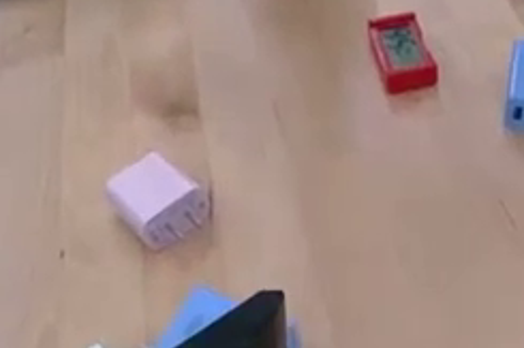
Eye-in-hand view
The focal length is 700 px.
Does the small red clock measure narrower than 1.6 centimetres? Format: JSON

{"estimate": false}

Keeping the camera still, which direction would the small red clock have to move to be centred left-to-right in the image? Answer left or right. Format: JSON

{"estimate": "left"}

